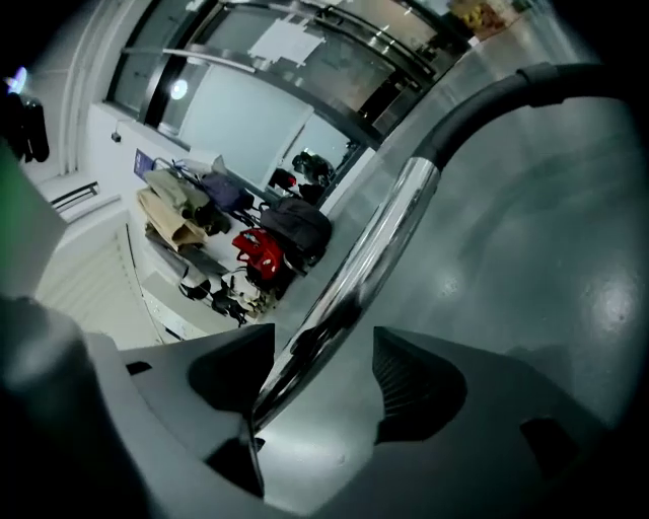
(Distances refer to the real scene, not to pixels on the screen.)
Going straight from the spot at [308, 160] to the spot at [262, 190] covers 53.2 cm.
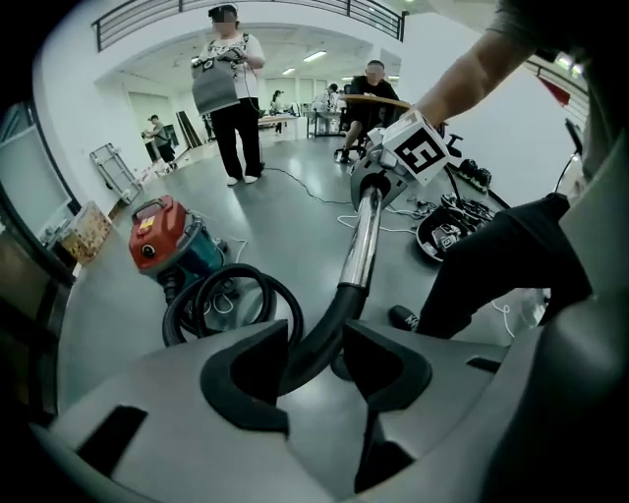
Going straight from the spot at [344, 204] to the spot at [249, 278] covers 83.8 cm.
